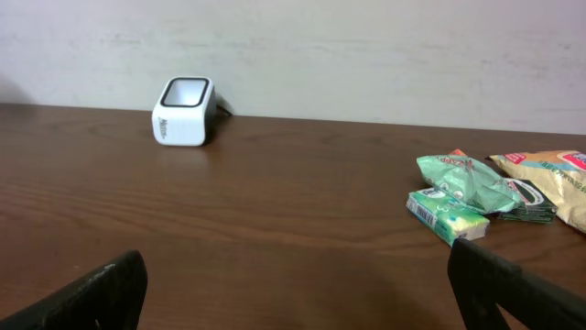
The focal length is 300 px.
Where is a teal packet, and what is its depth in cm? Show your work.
Pixel: (452, 172)
Edge pixels: (459, 199), (482, 162)
Span in the image = √((482 − 459)² + (199 − 162)²) = 44 px
True span ≈ 5.3 cm
Distance = focal length × true span ÷ span in the image = 300 × 5.3 ÷ 44 = 36.1 cm
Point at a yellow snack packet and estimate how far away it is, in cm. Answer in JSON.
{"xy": [554, 169], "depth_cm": 38.4}
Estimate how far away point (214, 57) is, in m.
0.572
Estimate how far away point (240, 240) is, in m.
0.329
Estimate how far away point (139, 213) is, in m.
0.366
